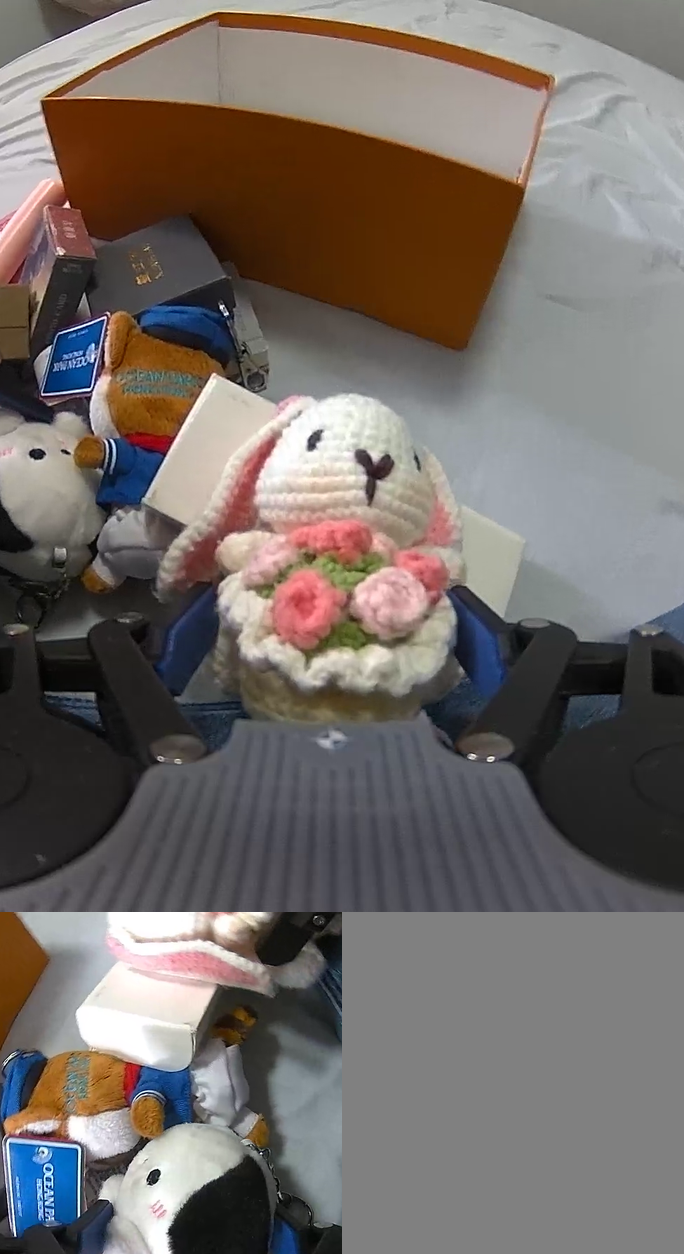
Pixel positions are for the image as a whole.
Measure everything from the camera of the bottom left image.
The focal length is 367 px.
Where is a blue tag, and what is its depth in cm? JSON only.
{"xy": [44, 1181], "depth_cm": 16.5}
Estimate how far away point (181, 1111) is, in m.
0.162
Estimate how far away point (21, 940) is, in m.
0.244
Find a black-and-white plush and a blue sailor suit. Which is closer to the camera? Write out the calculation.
Black-and-white plush: pixel (193, 1186), depth ≈ 12.4 cm
Blue sailor suit: pixel (173, 1094), depth ≈ 16.2 cm
Compare the depths: 12.4 < 16.2
Closer to the camera: black-and-white plush
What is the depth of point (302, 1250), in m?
0.100
